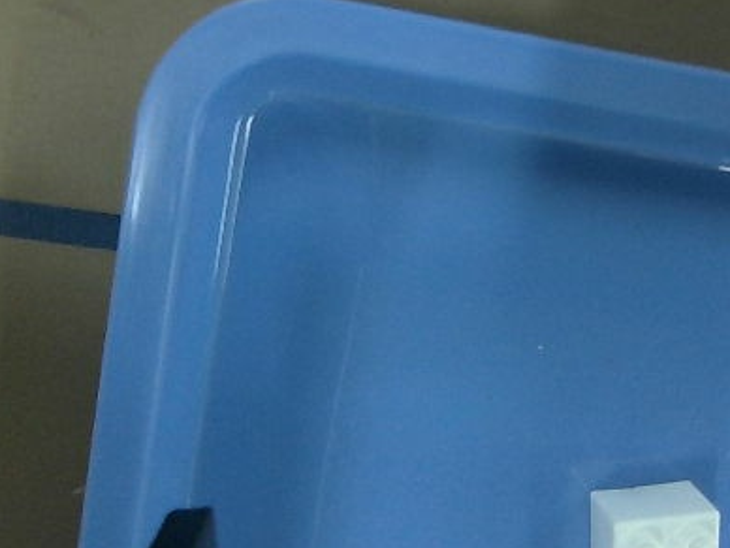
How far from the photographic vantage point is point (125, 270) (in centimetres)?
20.7

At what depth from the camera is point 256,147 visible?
0.761 ft

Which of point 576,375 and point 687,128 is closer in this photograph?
point 687,128

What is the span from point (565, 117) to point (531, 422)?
0.091 m

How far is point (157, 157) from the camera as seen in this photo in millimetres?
202

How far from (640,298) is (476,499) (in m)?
0.076

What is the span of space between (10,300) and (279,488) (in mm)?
90

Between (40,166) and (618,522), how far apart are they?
183mm

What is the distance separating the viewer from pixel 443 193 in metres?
0.240

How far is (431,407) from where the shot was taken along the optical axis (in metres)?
0.254

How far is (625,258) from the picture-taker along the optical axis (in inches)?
9.84

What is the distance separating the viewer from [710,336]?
0.258 metres

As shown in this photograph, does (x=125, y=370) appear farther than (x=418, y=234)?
No

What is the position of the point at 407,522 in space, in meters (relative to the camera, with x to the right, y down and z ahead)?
(0.013, 0.072, 0.261)

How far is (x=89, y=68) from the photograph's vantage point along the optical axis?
225 millimetres

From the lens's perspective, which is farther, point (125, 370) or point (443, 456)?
point (443, 456)

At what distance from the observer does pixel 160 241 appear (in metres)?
0.207

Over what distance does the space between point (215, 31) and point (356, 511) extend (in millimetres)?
142

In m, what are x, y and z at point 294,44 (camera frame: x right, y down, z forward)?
(-0.016, -0.053, 0.199)

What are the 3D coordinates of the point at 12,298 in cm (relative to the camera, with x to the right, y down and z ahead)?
(-9.3, 0.6, 23.6)

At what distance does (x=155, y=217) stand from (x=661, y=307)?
0.480 feet
